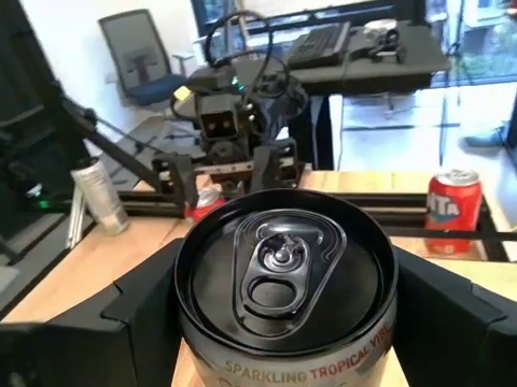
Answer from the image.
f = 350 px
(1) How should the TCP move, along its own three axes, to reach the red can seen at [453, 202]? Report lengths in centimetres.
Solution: Right: 25.0cm, then down: 11.7cm, then forward: 32.9cm.
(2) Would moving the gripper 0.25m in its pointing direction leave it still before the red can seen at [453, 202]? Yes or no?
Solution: Yes.
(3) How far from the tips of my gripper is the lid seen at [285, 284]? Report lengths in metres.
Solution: About 0.025m.
